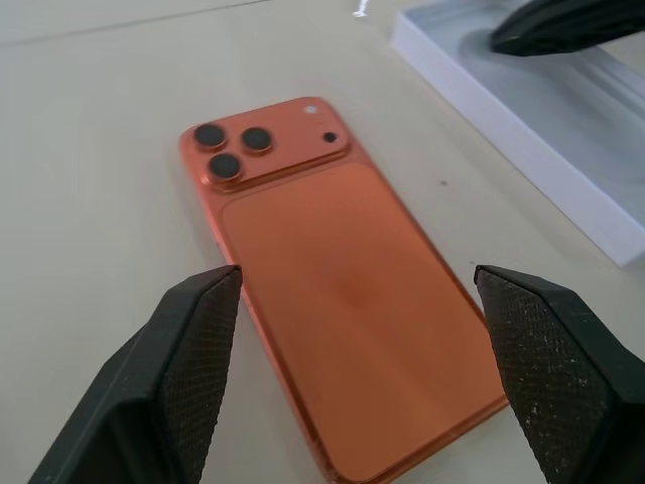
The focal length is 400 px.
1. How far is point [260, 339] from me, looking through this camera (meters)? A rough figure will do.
0.14 meters.
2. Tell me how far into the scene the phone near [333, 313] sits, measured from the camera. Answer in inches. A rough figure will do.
6 inches.
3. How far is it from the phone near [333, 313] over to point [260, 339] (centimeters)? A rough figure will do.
3 centimeters.
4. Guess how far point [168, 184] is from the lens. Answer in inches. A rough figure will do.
7 inches.
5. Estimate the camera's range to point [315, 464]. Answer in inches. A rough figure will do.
5 inches.
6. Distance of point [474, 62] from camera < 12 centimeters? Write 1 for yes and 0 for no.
0
